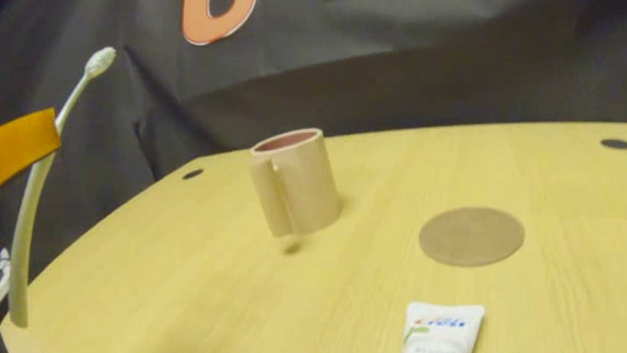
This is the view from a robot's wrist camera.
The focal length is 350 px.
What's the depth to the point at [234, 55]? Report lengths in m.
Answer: Estimated at 0.85 m.
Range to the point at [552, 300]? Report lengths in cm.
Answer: Looks like 17 cm.
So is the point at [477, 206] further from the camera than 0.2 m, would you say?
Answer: yes
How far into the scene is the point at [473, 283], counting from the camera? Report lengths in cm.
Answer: The depth is 22 cm.
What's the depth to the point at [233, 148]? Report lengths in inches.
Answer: Looks like 38 in.
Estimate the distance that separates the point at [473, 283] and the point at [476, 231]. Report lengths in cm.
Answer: The distance is about 8 cm.
